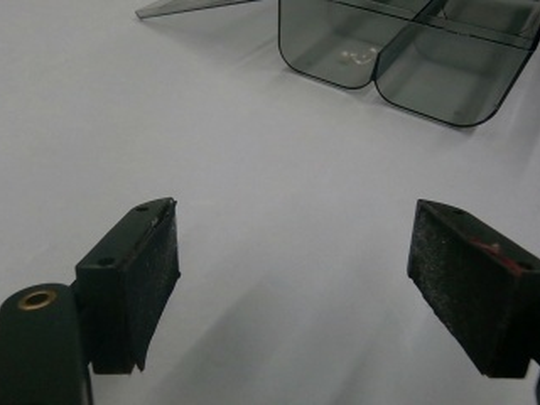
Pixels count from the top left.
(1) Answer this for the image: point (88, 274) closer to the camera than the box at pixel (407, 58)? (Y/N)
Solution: Y
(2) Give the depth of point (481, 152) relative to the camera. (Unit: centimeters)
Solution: 18.2
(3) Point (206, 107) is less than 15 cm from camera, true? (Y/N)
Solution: N
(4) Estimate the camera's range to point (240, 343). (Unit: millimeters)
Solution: 119
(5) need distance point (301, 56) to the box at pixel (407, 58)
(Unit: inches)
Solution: 2.7
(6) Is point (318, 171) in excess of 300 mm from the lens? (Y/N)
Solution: N
